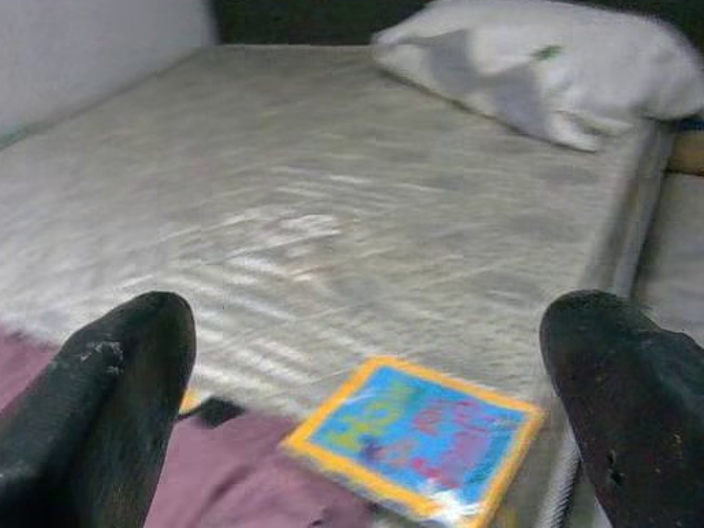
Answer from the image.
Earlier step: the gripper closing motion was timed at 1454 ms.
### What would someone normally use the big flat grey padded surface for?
Sleeping or lying on

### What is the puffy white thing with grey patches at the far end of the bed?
It looks like a pillow.

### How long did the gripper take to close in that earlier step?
1454 ms

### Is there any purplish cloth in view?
Yes, there is a purplish cloth near the bottom left.

### Who's closer to the camera, point (607,405) or point (533,267)?
point (607,405)

### Distance from camera: which is greater, point (69,211) or the book near (421,443)?
point (69,211)

